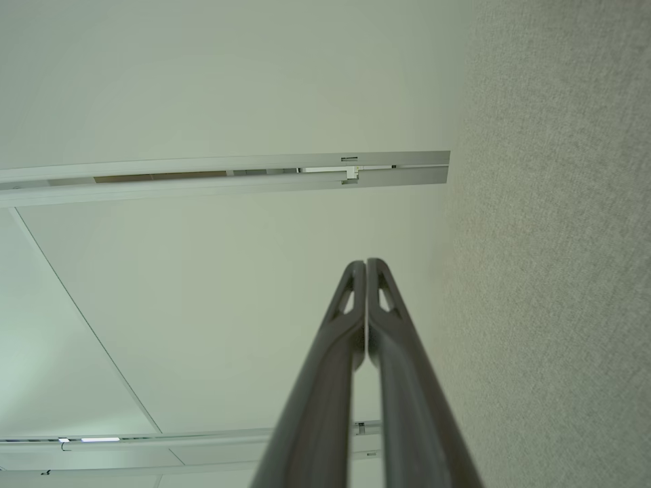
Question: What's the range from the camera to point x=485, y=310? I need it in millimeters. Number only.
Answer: 289

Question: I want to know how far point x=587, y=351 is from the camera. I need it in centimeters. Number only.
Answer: 16.8

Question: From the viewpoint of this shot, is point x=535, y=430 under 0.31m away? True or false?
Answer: True

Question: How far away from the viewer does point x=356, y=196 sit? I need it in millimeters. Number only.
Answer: 756

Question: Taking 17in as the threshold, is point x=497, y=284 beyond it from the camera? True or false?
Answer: False

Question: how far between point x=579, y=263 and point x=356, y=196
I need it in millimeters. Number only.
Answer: 601

